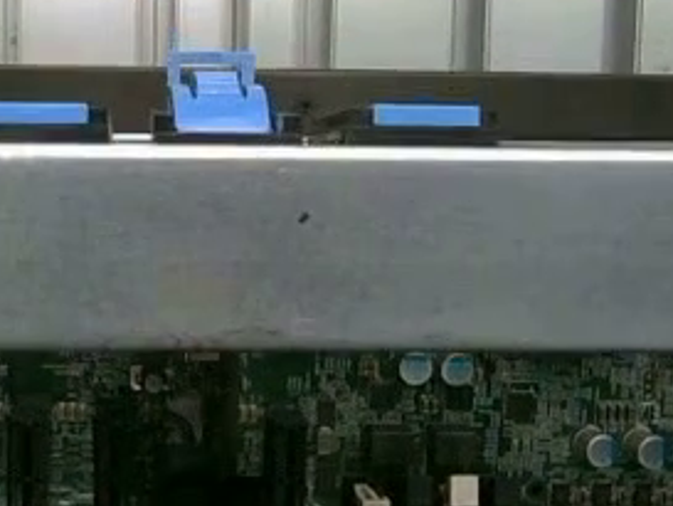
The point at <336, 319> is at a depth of 81 mm.
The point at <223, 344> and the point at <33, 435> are 162 mm apart.
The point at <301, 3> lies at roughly 244 mm from the camera.
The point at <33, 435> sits 225 mm from the camera.
